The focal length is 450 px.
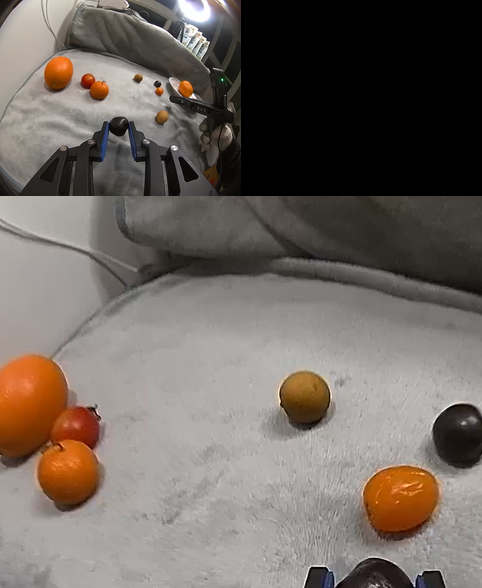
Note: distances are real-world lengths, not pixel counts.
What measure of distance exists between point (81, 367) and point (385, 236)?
258 millimetres

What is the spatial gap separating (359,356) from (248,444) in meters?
0.08

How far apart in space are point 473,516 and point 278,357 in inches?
6.01

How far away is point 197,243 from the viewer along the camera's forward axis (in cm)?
38.4

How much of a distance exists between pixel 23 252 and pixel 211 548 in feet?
1.15

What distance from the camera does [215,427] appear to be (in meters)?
0.24

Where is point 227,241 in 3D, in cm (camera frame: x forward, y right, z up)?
(37.3, -1.7, 12.9)

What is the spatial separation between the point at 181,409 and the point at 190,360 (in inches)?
1.94

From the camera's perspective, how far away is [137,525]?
0.669 feet

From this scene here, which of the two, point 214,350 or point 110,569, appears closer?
point 110,569

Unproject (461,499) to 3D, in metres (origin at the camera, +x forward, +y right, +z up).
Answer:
(0.151, 0.083, -0.040)

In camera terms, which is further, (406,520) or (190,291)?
(190,291)

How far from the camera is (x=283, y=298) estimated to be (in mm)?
323

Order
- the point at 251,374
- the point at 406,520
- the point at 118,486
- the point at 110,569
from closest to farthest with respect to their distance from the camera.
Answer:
the point at 406,520 → the point at 110,569 → the point at 118,486 → the point at 251,374

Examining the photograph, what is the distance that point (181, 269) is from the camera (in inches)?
17.01

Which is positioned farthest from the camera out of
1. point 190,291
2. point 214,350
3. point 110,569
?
point 190,291

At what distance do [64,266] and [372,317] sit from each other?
0.31m

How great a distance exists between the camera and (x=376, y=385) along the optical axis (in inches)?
8.58

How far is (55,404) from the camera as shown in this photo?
30.0 cm

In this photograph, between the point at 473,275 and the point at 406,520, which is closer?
the point at 406,520

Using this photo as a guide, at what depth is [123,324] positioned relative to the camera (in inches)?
15.60

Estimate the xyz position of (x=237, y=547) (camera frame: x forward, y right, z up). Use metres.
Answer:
(0.174, -0.003, -0.062)

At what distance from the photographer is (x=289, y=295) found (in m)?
0.33
